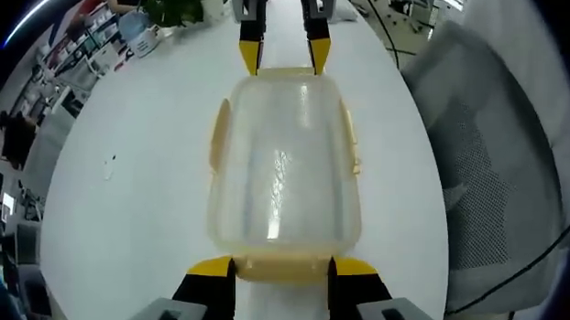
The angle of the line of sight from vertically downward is 28 degrees.
